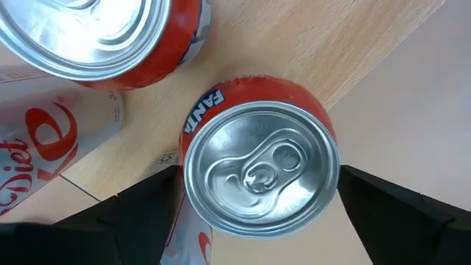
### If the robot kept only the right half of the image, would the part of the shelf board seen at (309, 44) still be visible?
yes

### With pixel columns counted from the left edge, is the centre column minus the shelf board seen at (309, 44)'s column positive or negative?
negative

